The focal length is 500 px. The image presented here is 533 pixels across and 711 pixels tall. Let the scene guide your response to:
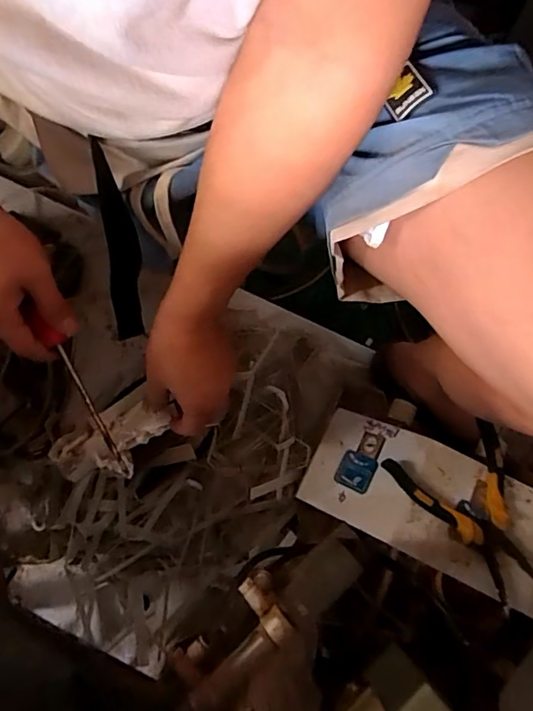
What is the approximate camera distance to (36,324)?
1.468 feet

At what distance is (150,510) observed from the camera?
59.5 cm

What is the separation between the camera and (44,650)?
1.105 feet

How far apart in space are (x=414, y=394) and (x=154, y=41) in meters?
0.48

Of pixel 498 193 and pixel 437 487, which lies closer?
pixel 498 193

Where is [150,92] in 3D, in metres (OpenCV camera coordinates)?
(-0.070, -0.160, 0.305)

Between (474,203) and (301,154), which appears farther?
(301,154)

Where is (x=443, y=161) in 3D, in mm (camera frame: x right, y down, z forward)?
(96, -104, 266)

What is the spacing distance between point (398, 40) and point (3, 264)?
12.69 inches

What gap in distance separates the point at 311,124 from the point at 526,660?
25.19 inches

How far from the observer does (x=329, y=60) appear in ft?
0.81

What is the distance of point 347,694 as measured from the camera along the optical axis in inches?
23.40

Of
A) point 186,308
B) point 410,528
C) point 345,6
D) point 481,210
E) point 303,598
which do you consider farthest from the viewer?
point 410,528

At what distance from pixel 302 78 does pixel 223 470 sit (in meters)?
0.48

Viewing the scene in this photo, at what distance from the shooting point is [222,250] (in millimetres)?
362

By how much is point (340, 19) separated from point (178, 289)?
0.766ft

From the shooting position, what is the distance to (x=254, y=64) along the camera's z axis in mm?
278

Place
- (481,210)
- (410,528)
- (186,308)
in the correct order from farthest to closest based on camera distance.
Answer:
(410,528)
(186,308)
(481,210)

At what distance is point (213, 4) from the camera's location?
0.854 ft

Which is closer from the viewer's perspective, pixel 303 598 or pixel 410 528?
pixel 303 598

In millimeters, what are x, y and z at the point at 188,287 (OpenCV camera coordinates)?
(-63, -55, 403)

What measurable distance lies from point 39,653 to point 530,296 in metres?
0.37

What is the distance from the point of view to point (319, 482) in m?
0.58
